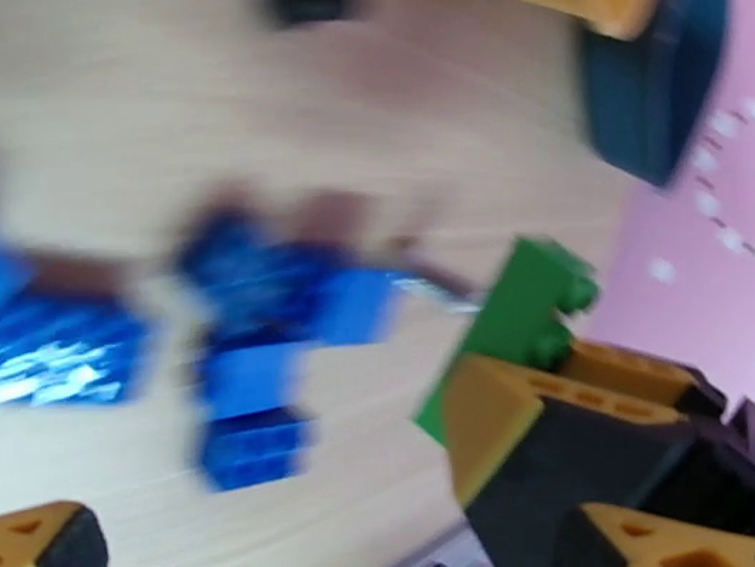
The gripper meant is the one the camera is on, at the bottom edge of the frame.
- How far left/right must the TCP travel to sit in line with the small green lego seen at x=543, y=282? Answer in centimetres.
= 5.6 to the right
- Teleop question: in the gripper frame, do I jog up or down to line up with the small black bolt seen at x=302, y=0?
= up
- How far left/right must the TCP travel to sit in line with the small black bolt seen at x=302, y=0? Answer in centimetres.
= 0.9 to the left
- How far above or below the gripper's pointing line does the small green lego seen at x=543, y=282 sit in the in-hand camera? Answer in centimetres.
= 0.7 up
